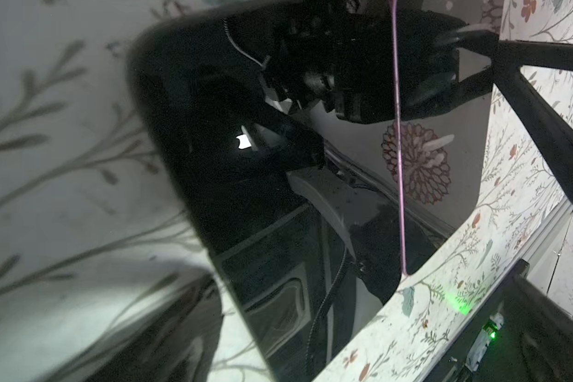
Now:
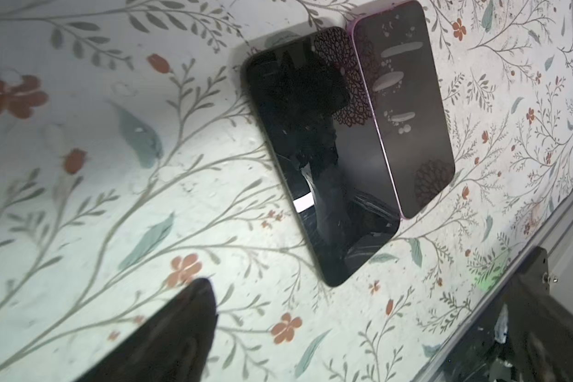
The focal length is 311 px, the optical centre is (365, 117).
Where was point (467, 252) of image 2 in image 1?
[460, 284]
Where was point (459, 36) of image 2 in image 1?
[526, 16]
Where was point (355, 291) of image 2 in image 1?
[326, 374]
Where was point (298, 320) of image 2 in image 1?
out of view
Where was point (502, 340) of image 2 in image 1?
[474, 367]
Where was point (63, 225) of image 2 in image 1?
out of view
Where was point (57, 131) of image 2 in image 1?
out of view
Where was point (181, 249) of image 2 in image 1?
out of view
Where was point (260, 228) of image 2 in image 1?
hidden
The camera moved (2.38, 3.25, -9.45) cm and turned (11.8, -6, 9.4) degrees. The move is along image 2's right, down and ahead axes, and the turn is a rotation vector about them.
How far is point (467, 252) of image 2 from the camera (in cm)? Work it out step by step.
Match in image 1: (460, 284)
Lens distortion: small, but non-square pixels can throw off triangulation
Depth by eye ~ 30.5 cm
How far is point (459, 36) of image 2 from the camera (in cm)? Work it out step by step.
Match in image 1: (526, 16)
Lens distortion: small
With the camera's turn undone = (526, 16) rotated by (-11.8, 6, -9.4) degrees = (546, 52)
Disparity in x = 546 - 459 = 87 px
Pixels from centre = 546 - 365 = 181 px
Depth = (focal length * move right - pixels from centre * move ahead) / disparity = (311 * 2.38 - 181 * (-9.45)) / 87 = (740.18 - (-1710.45)) / 87 = 2450.63 / 87 = 28.2 cm
